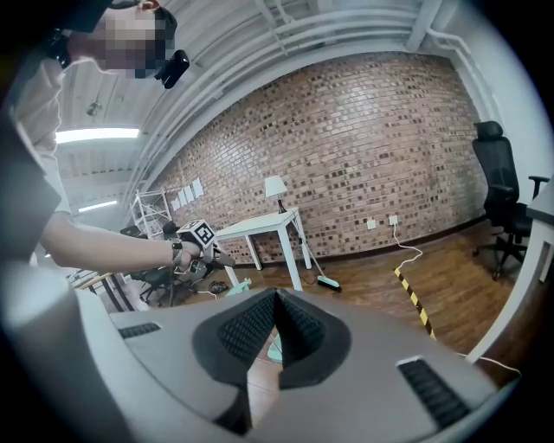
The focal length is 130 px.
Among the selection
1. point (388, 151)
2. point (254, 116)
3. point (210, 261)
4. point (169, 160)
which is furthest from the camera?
point (169, 160)

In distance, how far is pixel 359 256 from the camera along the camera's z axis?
129.0cm

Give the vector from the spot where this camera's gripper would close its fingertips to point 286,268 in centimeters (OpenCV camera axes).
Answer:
(15.7, 57.4, 151.6)

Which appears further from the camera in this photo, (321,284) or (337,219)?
(337,219)

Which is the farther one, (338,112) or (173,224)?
(173,224)

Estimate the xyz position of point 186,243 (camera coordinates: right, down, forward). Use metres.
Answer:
(-0.233, 0.062, 0.303)

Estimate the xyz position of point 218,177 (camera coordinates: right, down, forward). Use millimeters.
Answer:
(-798, -595, 1716)

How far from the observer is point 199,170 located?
182.0 centimetres

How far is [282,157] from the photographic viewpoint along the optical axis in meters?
1.35

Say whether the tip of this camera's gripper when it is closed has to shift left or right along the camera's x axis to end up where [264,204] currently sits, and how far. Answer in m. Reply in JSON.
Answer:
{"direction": "left", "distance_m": 0.124}

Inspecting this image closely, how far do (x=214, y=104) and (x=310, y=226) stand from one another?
218.0cm

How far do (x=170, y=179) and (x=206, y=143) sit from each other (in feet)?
4.04

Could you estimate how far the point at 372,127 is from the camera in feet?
3.11

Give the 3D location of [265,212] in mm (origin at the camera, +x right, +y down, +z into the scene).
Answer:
(-121, -92, 1589)

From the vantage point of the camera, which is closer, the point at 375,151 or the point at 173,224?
the point at 375,151

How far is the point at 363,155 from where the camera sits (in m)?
1.06

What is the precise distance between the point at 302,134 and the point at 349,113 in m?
0.53

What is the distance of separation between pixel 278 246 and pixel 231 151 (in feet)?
4.48

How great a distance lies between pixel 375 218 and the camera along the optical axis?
1157 mm

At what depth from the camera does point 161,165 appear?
2202 millimetres

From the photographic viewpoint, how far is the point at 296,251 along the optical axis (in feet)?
5.15

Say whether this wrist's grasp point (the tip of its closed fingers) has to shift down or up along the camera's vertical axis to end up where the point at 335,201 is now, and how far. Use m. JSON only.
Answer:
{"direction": "up", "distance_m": 0.247}

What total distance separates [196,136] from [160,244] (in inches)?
88.40

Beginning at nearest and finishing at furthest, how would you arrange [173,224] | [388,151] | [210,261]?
[210,261]
[388,151]
[173,224]

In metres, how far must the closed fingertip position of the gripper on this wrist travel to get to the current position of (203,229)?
0.31

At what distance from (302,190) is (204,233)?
119.0 cm

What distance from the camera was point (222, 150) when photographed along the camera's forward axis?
5.212 feet
